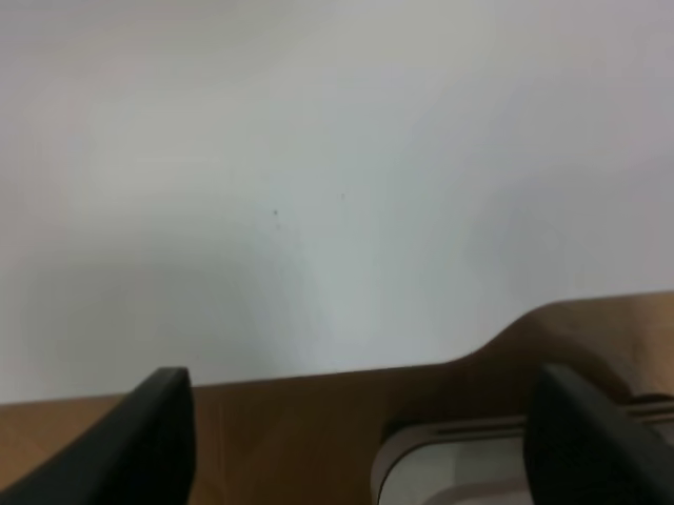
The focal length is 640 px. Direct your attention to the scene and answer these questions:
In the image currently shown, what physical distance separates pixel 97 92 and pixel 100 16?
0.036 m

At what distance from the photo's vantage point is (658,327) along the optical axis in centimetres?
35.4

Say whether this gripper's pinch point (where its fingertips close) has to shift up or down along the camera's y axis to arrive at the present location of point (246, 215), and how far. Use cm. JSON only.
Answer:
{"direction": "up", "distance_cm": 5.2}

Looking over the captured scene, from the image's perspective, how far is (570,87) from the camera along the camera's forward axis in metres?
0.345

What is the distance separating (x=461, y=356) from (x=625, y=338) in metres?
0.091

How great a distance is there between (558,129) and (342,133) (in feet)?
0.383

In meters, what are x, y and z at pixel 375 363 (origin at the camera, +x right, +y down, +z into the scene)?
(0.017, 0.057, 0.340)

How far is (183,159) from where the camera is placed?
1.091ft

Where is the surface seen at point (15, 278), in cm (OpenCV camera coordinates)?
(-16.8, 1.1, 33.2)

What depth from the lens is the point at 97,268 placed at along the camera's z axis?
1.097ft

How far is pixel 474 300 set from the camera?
345 mm

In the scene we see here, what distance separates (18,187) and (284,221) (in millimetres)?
135

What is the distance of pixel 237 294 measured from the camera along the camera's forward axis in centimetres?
34.0

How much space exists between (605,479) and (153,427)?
2.67 inches

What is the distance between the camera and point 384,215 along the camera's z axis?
0.344 metres

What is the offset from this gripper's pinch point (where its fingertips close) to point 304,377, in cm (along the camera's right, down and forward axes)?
(-2.4, 3.5, 22.0)

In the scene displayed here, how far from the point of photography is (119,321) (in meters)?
0.336

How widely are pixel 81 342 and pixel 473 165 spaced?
0.226 meters

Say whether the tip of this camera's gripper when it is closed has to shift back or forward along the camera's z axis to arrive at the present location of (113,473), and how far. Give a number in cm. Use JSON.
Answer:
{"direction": "back", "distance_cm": 3.6}

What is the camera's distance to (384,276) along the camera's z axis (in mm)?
343

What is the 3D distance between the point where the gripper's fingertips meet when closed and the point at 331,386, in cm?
22.4

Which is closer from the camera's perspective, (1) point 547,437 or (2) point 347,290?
(1) point 547,437

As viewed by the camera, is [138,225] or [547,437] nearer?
[547,437]

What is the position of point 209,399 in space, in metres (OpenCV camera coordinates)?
(-0.071, 0.076, 0.342)

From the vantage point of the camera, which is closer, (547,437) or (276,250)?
(547,437)
